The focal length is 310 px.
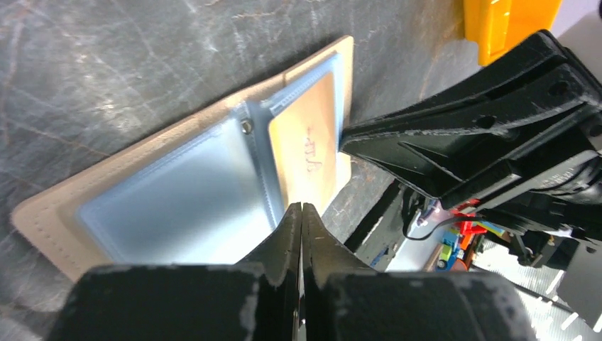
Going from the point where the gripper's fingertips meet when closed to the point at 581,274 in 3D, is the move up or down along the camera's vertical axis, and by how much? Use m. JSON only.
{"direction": "down", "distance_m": 0.289}

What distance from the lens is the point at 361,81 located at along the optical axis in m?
0.203

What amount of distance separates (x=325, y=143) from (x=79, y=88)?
4.64 inches

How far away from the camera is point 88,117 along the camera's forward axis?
0.284 feet

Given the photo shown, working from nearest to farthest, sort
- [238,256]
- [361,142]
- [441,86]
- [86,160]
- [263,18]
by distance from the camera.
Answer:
[86,160] → [263,18] → [238,256] → [361,142] → [441,86]

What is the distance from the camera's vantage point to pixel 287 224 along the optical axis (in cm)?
11.2

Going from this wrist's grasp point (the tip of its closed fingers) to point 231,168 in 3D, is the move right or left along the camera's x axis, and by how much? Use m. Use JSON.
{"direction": "left", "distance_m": 0.029}

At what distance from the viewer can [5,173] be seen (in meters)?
0.077

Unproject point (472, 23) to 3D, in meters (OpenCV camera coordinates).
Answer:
(0.177, -0.158, 0.323)

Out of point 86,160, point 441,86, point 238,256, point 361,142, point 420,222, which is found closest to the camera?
point 86,160

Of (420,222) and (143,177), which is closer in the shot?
(143,177)

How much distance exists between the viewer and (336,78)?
16.3 centimetres

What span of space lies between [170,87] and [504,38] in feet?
1.172

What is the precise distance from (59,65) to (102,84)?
10 mm

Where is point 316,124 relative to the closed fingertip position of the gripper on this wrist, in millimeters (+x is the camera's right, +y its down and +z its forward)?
(7, -43, 11)

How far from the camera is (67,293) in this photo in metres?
0.098

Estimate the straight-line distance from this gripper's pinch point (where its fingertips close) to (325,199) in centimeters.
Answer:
5.6

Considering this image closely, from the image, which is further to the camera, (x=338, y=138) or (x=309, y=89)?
(x=338, y=138)

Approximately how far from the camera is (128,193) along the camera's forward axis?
0.321 ft

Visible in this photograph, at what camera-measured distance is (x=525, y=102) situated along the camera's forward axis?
0.498 feet

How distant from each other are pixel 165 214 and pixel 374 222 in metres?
0.248

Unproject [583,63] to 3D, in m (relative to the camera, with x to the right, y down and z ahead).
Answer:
(0.141, -0.055, 0.155)

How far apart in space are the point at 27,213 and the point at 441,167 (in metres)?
0.192

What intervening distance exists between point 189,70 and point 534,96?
15.9 cm

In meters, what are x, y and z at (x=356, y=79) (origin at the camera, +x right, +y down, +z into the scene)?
(0.032, -0.059, 0.197)

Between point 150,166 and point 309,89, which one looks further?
point 309,89

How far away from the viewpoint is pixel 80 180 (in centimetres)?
8.8
